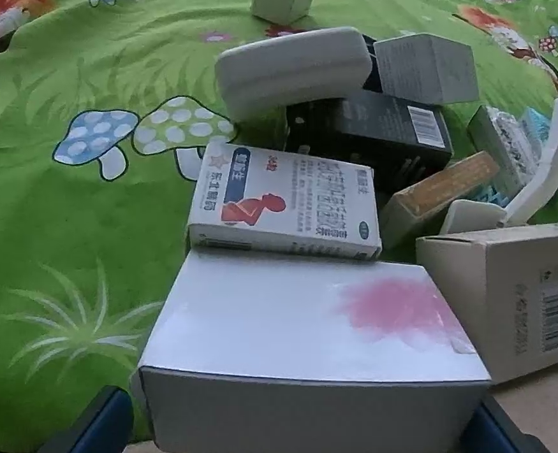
From the viewpoint of this photo, the surface at [523, 326] is 0.11 m away.
The surface at [251, 14] is at a depth of 0.30 m.
The surface at [212, 201] and the surface at [523, 326] are 0.12 m apart.
The camera's distance to the surface at [530, 23] comes out to 0.45 m.
Between the surface at [509, 358] and the surface at [41, 216], the one that comes first in depth is the surface at [509, 358].
The scene depth at the surface at [462, 219] is 0.17 m.
Taking depth into account, the surface at [41, 216] and the surface at [509, 358] are 0.20 m apart.
The z-distance from the camera to the surface at [212, 201] is 0.14 m.
